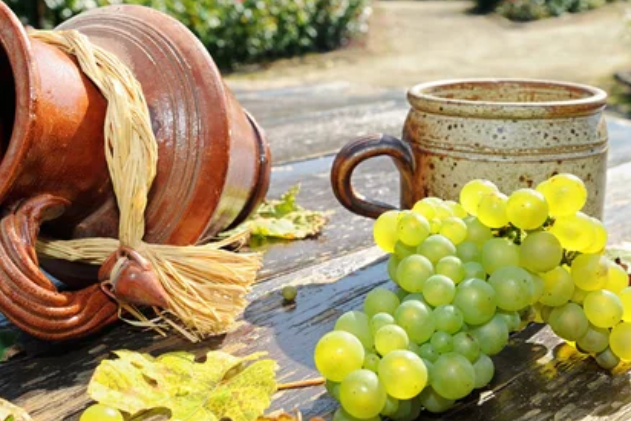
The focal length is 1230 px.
How big is the ceramic mug @ (487, 141) along its longest side?
=> roughly 12.5 centimeters
How far from the camera would you say the raffia tassel @ (132, 178) is?
=> roughly 50.5 centimeters
From the camera's point of view, which is nearer: the ceramic mug @ (487, 141) or the bunch of green grape @ (477, 300)?
=> the bunch of green grape
